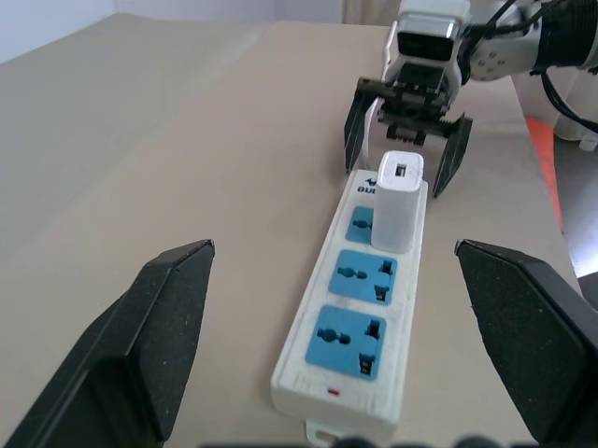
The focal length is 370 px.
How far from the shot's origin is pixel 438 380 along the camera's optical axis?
0.631 feet

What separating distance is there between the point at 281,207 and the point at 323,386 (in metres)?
0.162

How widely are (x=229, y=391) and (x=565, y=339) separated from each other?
0.165 metres

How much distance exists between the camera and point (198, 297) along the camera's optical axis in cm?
9.0

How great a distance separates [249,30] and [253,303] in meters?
0.599

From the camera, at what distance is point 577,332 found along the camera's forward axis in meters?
0.060

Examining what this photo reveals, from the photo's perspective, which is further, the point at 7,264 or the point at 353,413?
the point at 7,264

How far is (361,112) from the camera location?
301 mm

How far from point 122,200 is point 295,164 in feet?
0.503

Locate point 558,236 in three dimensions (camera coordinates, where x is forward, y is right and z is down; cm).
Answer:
(26.1, 18.7, 0.7)

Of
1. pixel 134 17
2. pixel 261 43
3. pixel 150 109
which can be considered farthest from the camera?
pixel 134 17

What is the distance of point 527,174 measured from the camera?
317mm

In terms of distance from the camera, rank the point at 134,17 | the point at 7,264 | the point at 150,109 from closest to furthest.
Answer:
the point at 7,264, the point at 150,109, the point at 134,17

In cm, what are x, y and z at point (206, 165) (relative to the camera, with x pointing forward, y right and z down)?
(34.4, -8.6, -5.8)

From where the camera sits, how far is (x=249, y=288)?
23.8cm

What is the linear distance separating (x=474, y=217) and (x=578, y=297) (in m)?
0.229

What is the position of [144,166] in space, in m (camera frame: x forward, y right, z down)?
(0.346, -0.146, -0.057)

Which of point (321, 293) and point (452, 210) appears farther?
point (452, 210)

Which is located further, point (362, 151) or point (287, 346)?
point (362, 151)

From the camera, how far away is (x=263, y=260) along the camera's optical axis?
25.5 cm

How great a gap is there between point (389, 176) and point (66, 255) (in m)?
0.233

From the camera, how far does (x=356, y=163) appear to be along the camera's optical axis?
305mm

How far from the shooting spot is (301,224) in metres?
0.281
